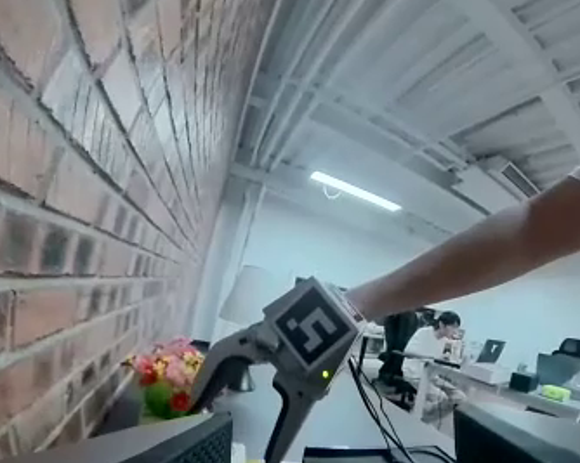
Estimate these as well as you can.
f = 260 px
> For the log: distance between the spot at (299, 151) and the spot at (254, 177)? I need it in m. Leave out the unit.
0.670
> I need to know which of the spot at (299, 151) and the spot at (441, 184) is farther from the camera.
spot at (299, 151)
> Judge whether the spot at (177, 345) lies more than 0.3 metres away from the camera. (Y/N)
Y
